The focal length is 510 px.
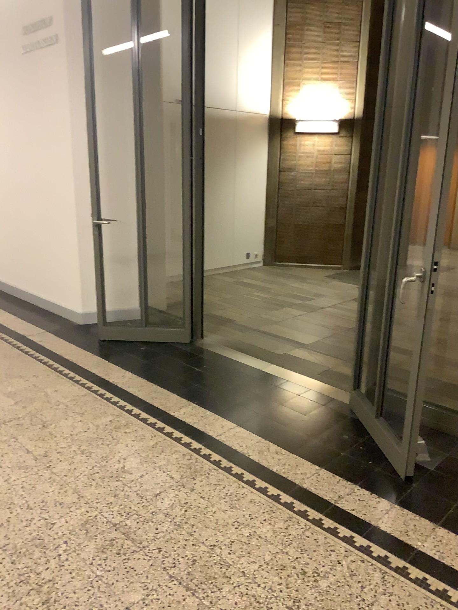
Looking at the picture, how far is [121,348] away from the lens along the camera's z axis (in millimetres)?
4227

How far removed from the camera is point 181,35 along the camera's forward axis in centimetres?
395

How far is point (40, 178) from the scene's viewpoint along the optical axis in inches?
196

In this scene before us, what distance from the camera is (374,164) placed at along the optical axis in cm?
292

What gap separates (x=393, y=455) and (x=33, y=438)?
76.9 inches

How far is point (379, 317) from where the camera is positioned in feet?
10.0

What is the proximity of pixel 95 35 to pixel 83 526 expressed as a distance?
3.94 metres

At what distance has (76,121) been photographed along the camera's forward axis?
450 cm

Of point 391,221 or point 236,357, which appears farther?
point 236,357

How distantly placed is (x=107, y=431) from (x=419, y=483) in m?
1.70

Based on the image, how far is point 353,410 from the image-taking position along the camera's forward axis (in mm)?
3133

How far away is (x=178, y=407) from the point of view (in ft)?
10.6

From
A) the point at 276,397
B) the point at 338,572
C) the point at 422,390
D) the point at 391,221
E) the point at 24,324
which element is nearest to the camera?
the point at 338,572

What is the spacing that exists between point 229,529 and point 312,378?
171 centimetres

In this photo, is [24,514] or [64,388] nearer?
[24,514]

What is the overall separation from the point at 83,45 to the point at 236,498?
3.88 metres

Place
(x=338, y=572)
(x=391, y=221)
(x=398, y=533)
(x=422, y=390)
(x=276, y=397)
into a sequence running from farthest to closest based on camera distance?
(x=276, y=397)
(x=391, y=221)
(x=422, y=390)
(x=398, y=533)
(x=338, y=572)

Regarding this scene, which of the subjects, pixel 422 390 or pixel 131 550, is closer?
pixel 131 550

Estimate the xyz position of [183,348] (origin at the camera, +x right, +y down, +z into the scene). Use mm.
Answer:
(-371, 415, 4250)

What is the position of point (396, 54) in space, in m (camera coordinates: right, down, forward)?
(0.91, -1.31, 2.74)

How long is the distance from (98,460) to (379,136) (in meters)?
2.35

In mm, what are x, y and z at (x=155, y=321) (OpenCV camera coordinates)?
(-683, 219, 4762)

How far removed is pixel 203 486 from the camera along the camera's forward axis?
246 cm
